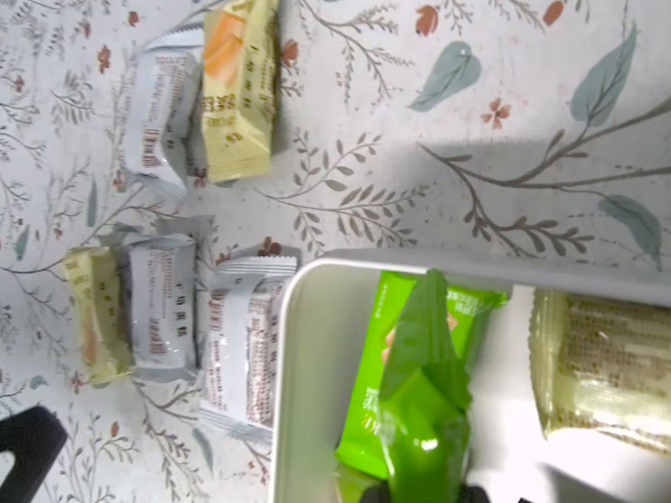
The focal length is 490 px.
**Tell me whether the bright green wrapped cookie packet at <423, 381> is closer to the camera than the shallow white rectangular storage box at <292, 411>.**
Yes.

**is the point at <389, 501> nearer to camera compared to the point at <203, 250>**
Yes.

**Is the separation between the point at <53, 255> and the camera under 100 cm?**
Yes.

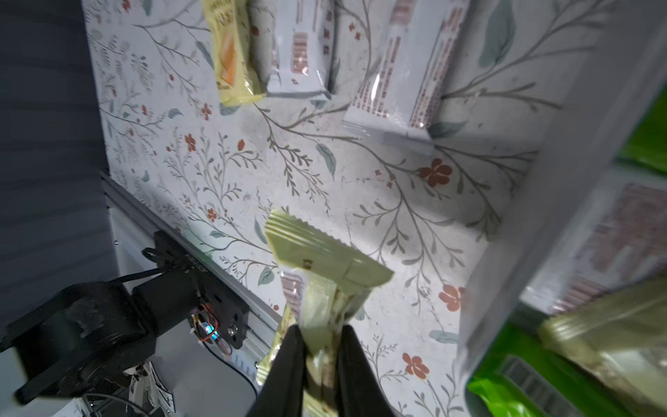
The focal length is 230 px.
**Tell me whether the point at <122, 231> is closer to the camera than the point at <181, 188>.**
No.

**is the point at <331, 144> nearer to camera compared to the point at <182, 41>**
Yes.

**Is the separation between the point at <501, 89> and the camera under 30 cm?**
Yes.

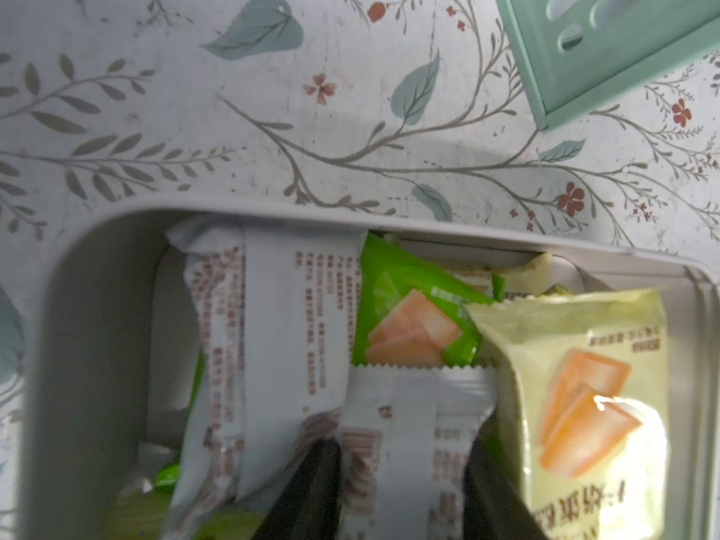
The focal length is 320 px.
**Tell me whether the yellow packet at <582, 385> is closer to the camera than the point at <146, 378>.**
Yes.

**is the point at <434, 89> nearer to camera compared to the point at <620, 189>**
Yes.

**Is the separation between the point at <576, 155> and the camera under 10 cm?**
No.

